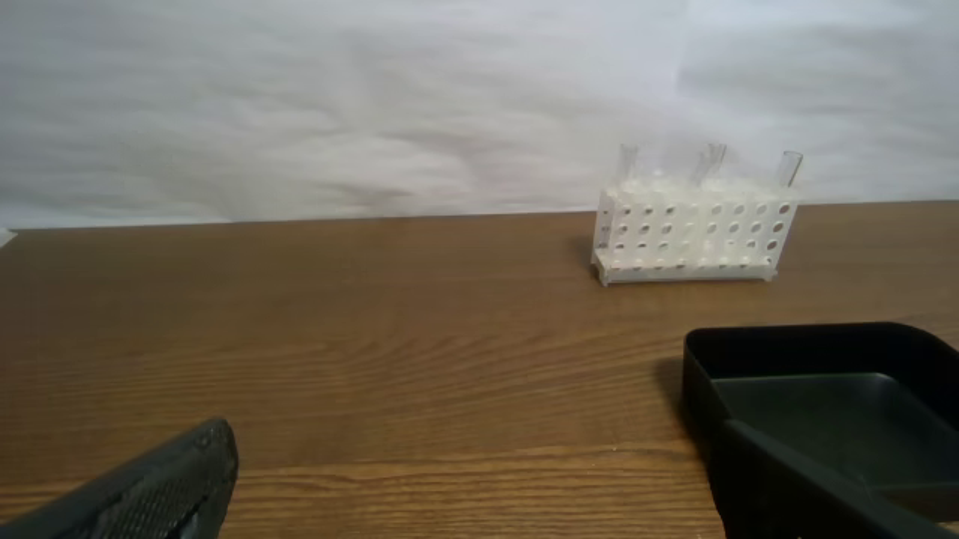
[request] How far does the arm still need to advance before the fingertips are even with the white perforated plastic rack seen at (x=687, y=231)? (Unit: centimeters)
[reply] 35.5 centimetres
[request] In order to align with the white perforated plastic rack seen at (x=687, y=231), should the arm translate left or right?
[reply] right
